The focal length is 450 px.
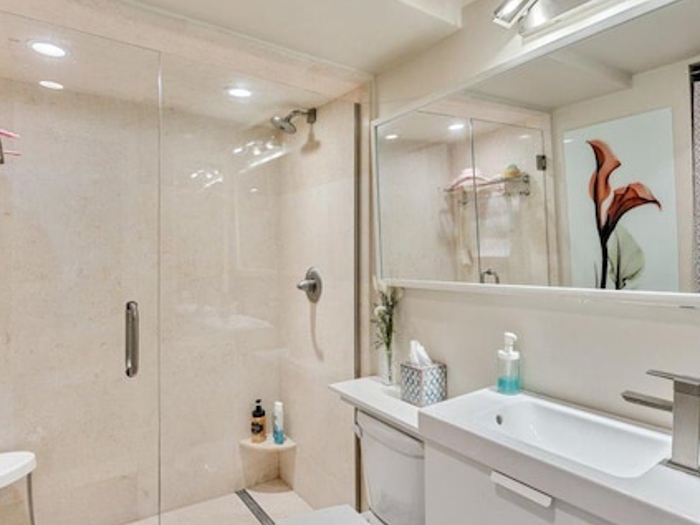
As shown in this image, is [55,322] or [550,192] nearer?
[550,192]

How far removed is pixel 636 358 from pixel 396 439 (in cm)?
79

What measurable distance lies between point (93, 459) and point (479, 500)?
1.94 m

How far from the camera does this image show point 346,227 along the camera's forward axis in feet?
7.26

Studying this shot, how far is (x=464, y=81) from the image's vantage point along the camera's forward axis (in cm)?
156

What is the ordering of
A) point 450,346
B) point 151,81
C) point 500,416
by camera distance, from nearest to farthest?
point 500,416, point 450,346, point 151,81

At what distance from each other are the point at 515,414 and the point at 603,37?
1074mm

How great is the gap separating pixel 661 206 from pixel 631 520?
2.35 ft

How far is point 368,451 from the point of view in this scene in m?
1.66

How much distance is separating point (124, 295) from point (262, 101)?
1.13m

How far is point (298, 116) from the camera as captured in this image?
236cm

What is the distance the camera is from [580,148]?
122 cm

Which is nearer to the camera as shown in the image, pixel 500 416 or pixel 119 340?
pixel 500 416

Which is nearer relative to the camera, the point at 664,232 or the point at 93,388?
the point at 664,232

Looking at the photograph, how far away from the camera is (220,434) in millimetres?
2414

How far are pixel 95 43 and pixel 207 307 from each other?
1213 millimetres

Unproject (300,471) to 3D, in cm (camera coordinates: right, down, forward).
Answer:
(-25, 110, 242)

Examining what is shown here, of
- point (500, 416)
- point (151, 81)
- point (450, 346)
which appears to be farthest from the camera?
point (151, 81)

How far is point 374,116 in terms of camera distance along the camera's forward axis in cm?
212

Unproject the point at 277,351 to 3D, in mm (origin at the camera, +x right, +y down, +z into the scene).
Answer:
(-380, 480, 2486)

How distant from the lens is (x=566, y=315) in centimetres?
129

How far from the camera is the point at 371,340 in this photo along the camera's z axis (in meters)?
2.13

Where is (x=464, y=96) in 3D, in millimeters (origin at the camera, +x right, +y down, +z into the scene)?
(411, -590, 1575)
